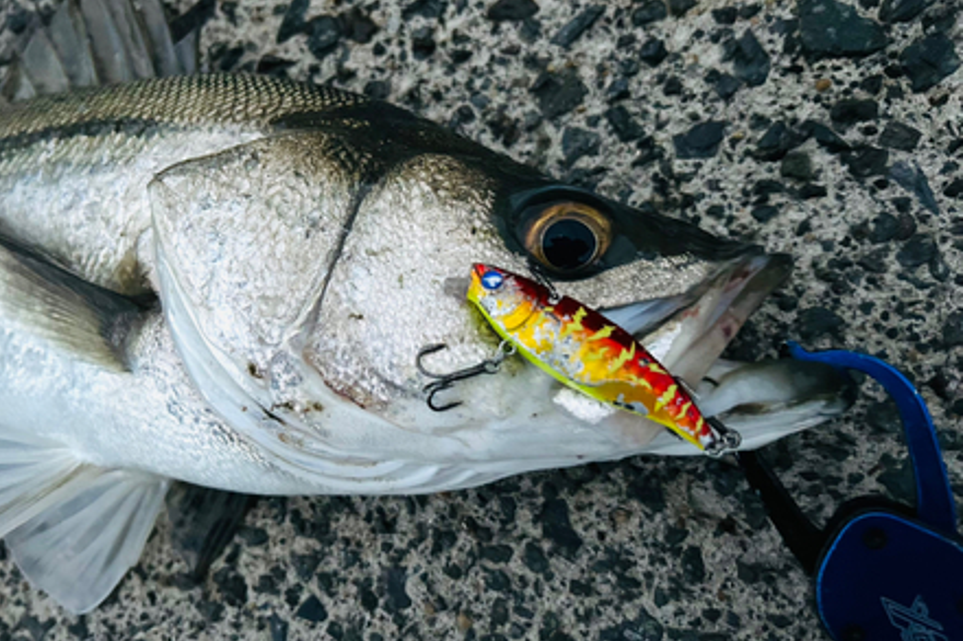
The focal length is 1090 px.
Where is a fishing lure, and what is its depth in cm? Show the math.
Position in the image: (592, 355)
Edges: (471, 276), (736, 447)
Size in pixels = √((736 - 471)² + (447 - 276)²) = 315 px
Physical size ≈ 6.5 cm
Distance = focal length · physical size / size in pixels = 1090 · 6.5 / 315 = 22.5 cm
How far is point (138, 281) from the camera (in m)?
0.28
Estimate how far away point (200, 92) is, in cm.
29.0
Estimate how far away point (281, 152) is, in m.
0.27
